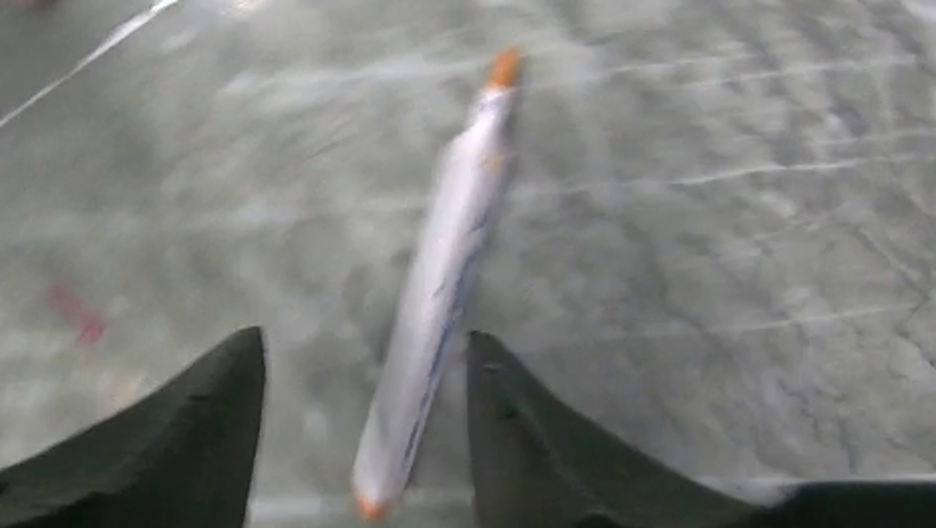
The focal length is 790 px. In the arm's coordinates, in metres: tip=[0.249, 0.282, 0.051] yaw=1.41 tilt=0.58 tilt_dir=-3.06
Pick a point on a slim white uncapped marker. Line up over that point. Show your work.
Slim white uncapped marker: pixel (435, 277)
Where the gripper would land: (390, 288)
Gap right in the image ≈ 0.011 m
Gap up in the image ≈ 0.005 m
Image right, in the arm's axes = (cos(yaw), sin(yaw)) = (cos(1.41), sin(1.41)) = (0.160, 0.987)
Image up, in the arm's axes = (-sin(yaw), cos(yaw)) = (-0.987, 0.160)
Move = gap right × image right + gap up × image up = 0.011 × (0.160, 0.987) + 0.005 × (-0.987, 0.160) = (-0.003, 0.012) m
New position = tip + move = (0.249, 0.282) + (-0.003, 0.012) = (0.246, 0.294) m
Length of the move = √((-0.003)² + 0.012²) = 0.012 m
Lined up before moving (within 0.02 m)? 0.012 < 0.02, so yes
